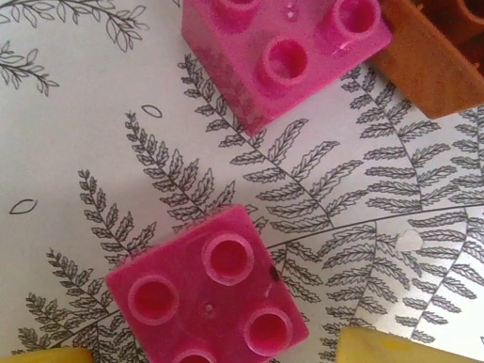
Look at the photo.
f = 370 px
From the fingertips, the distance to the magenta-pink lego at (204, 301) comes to 2cm.
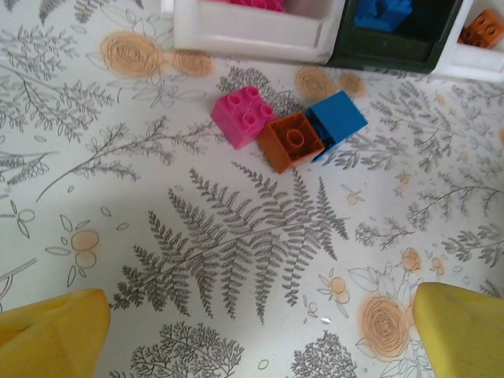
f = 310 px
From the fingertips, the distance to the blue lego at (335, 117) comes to 16cm.
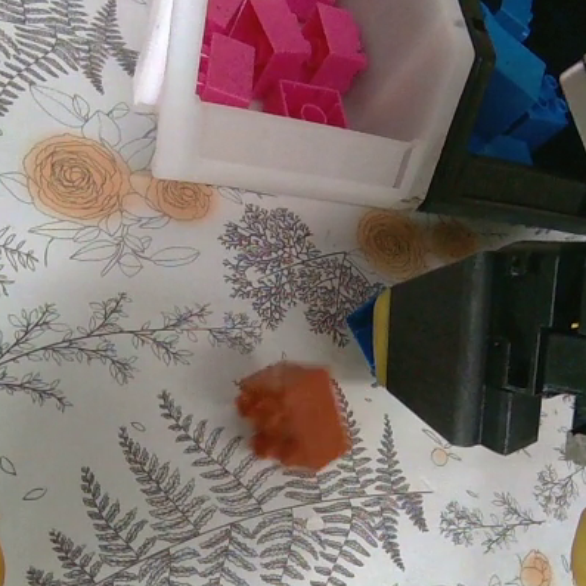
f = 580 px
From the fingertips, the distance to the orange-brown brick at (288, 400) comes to 10cm.
